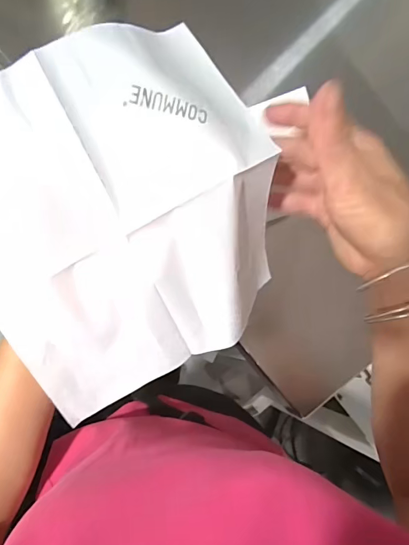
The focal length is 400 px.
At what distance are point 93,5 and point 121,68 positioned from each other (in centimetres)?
31.1

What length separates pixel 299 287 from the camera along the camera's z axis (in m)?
0.628

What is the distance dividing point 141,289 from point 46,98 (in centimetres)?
12.9

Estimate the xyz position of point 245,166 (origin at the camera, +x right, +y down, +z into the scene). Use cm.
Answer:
(2.3, -6.2, 27.7)

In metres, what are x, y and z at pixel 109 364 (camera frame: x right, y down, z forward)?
(-0.075, 0.073, 0.299)

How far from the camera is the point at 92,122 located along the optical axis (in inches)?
10.22

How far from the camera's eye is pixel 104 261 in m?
0.277

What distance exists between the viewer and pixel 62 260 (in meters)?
0.265

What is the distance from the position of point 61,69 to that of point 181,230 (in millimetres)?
116

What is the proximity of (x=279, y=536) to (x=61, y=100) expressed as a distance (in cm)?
27.1

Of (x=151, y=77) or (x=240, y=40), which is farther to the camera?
(x=240, y=40)

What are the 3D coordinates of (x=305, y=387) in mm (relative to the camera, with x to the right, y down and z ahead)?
(147, 176, 608)

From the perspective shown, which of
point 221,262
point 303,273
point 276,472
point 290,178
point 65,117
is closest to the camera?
point 276,472

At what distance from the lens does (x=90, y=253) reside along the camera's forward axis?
27.3 cm

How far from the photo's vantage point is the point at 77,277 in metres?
0.273

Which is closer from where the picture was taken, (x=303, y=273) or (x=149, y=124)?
(x=149, y=124)

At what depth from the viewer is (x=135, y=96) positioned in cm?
26.5

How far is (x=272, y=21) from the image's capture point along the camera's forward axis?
2.150ft

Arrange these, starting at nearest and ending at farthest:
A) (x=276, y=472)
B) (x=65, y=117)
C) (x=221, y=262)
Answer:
(x=276, y=472) → (x=65, y=117) → (x=221, y=262)

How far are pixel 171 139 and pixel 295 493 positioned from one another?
22.1 centimetres

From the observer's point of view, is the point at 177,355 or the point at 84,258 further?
the point at 177,355

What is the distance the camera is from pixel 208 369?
1315mm

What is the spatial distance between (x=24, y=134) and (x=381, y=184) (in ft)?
0.704
